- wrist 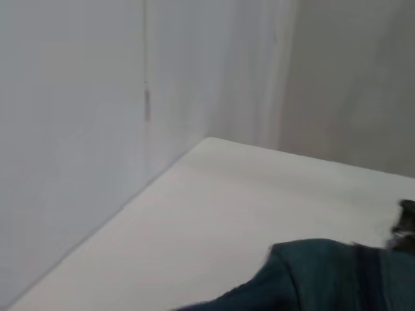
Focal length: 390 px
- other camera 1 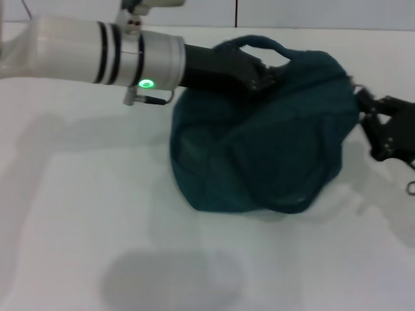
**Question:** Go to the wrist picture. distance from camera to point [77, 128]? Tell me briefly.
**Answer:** Around 15.2 in.

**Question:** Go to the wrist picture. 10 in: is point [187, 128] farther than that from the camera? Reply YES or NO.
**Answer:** YES

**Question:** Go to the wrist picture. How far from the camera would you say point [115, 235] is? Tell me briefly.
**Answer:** Maybe 18.0 in.

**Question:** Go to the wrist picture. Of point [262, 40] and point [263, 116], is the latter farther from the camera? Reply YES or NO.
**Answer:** YES

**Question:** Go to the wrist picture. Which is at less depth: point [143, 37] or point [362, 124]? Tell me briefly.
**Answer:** Point [143, 37] is nearer.

